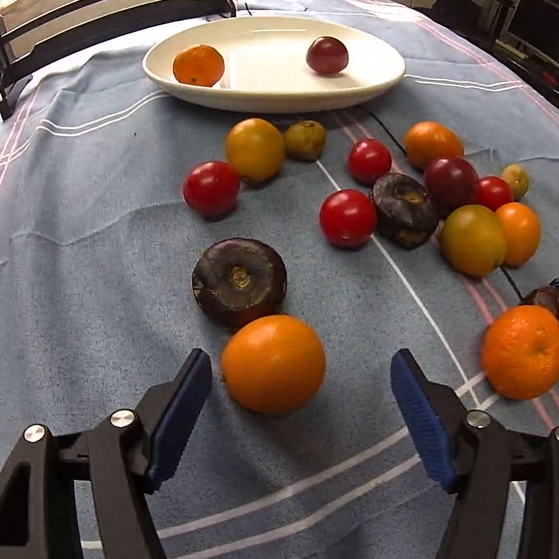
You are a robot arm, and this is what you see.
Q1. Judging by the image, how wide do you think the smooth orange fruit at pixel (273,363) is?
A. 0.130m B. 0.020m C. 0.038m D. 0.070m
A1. C.

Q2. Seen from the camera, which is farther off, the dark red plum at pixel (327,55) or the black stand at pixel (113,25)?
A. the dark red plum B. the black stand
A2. B.

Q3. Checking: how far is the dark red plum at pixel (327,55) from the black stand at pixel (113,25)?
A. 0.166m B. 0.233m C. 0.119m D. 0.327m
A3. D.

